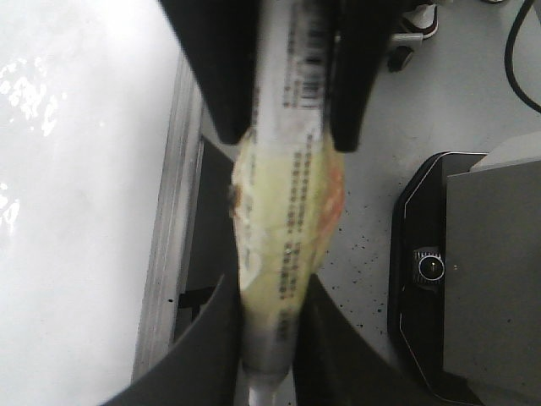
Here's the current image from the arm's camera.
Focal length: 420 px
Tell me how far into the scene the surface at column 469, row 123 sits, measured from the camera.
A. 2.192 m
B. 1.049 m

B. 1.049 m

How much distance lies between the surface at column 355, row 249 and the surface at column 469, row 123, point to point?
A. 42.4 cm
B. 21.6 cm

A. 42.4 cm

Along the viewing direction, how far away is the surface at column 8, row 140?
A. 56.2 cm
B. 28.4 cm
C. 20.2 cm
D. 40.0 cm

C. 20.2 cm

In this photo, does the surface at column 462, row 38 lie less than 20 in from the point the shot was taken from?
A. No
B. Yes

A. No

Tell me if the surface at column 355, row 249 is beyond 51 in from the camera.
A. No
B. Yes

A. No

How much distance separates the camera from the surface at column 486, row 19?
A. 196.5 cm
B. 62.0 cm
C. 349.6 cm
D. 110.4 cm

D. 110.4 cm

